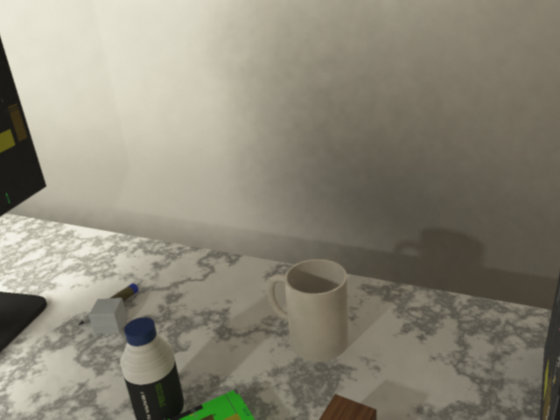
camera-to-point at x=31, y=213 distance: 60.3 in
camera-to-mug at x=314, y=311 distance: 24.9 in
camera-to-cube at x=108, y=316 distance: 29.1 in
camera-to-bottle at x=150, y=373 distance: 21.6 in
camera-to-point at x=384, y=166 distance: 40.0 in
